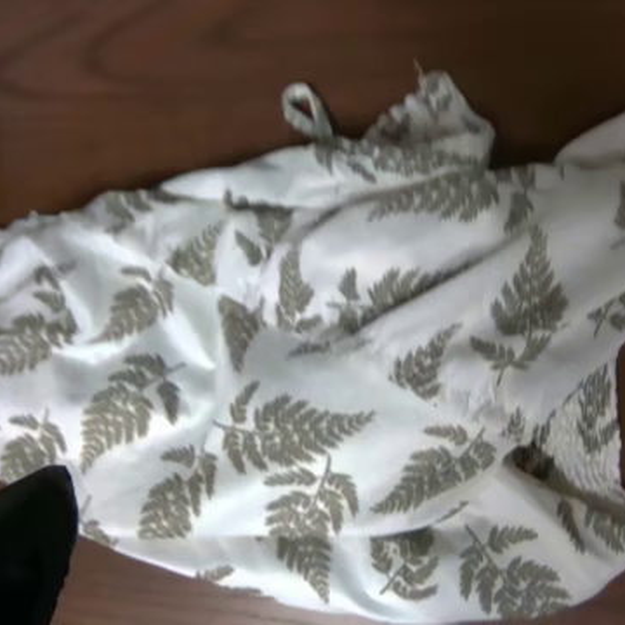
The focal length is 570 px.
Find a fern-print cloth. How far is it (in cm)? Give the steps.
Location: (297, 341)
Endpoints: (221, 584), (305, 91)
Apparent span = sqrt((305 - 221)^2 + (584 - 91)^2) = 500 px
Physical span ≈ 34.2 cm
Depth = focal length * physical span / apparent span = 570 * 34.2 / 500 = 39.0 cm
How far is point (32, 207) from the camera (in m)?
0.438
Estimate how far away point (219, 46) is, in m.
0.420
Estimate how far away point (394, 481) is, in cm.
33.5
